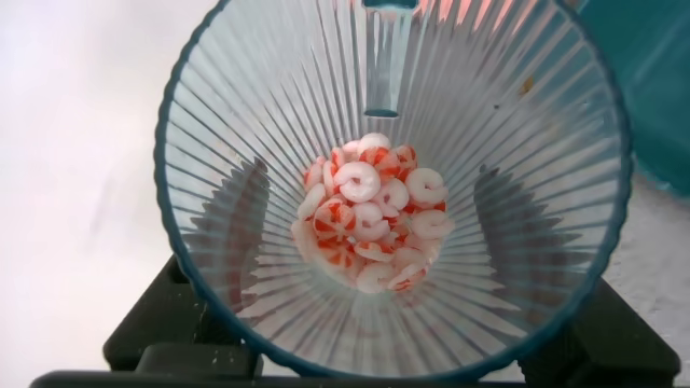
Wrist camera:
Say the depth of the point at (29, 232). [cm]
43.1 centimeters

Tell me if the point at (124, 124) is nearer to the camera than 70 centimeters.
Yes

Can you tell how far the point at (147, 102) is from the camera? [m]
0.397 meters

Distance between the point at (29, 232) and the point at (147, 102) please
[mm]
228 millimeters

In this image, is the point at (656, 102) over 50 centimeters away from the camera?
No

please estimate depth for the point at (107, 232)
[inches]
15.9 inches

